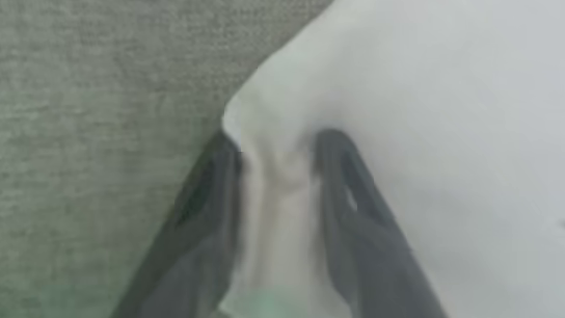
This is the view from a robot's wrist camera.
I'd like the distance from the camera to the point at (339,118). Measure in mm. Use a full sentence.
The depth of the point at (339,118) is 93 mm.
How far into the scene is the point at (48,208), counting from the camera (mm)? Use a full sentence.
Looking through the camera, the point at (48,208) is about 90 mm away.
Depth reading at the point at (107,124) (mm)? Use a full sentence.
The image puts the point at (107,124) at a depth of 87 mm.
